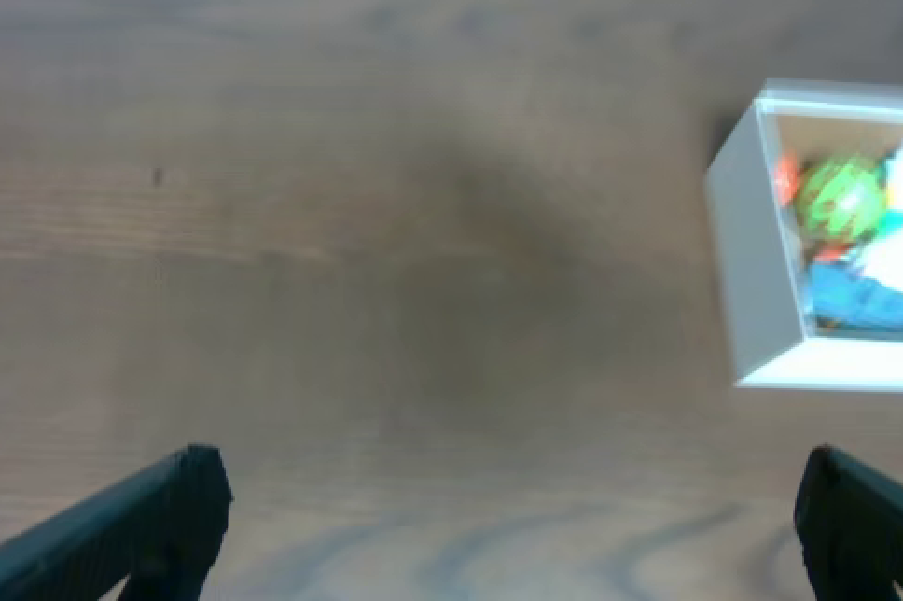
Question: My fingers vs the green numbered ball @ (840,206): how far apart, left to right?
Answer: Right by 25.1 cm.

Question: How far forward is the green numbered ball @ (840,206), measured from the fingertips along where the gripper points?
Answer: 35.5 cm.

